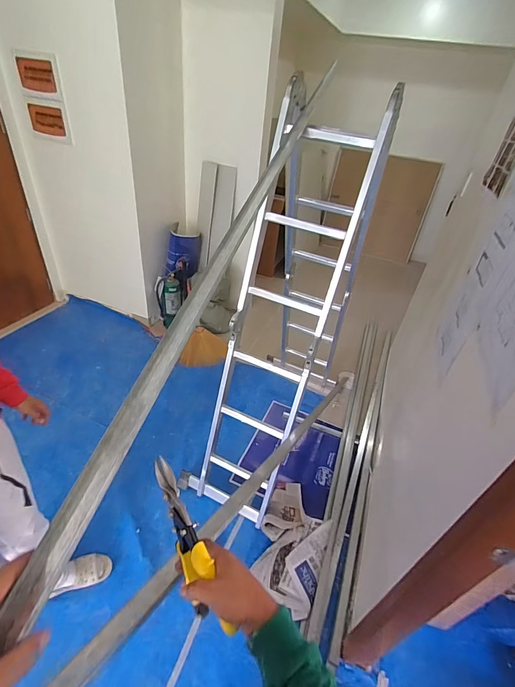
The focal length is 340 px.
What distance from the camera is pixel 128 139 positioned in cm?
206.8

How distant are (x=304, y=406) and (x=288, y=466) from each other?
15.84 inches

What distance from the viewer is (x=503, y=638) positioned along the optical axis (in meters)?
1.305

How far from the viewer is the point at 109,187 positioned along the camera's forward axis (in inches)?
93.26

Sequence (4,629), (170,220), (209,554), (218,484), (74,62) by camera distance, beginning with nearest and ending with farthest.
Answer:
(4,629) → (209,554) → (218,484) → (74,62) → (170,220)

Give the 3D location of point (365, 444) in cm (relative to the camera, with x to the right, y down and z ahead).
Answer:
(66.9, 63.1, 210.2)

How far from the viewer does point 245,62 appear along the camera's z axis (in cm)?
216.4

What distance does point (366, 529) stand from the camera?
1.582 m

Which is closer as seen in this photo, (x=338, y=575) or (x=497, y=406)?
(x=497, y=406)

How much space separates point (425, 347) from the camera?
1.837m

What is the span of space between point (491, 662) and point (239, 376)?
67.46 inches

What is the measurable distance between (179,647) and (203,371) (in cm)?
155.0

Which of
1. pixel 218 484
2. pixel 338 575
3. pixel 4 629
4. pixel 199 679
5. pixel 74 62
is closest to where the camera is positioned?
pixel 4 629

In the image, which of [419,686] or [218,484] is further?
[218,484]

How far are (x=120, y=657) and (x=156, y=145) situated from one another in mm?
2645

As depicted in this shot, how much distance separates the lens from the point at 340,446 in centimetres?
205.9

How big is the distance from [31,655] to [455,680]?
162.5cm

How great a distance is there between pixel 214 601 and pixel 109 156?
2483 mm

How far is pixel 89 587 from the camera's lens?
1351 mm

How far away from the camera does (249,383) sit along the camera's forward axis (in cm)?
228.0

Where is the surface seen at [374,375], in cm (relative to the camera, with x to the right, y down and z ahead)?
(91.6, 25.1, 264.4)

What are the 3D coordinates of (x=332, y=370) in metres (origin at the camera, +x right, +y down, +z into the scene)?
(0.579, 0.210, 2.624)

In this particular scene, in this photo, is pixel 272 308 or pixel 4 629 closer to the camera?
pixel 4 629
